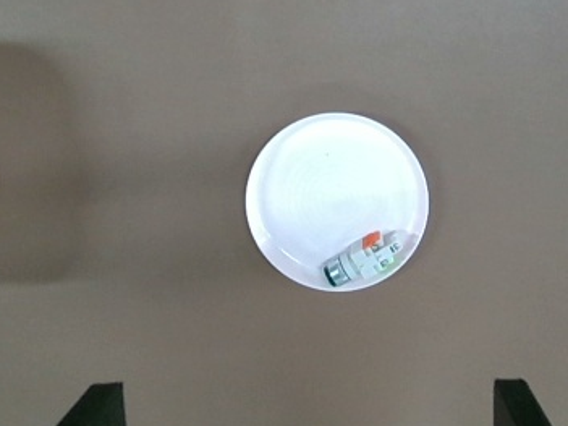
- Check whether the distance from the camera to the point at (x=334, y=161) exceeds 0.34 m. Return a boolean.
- true
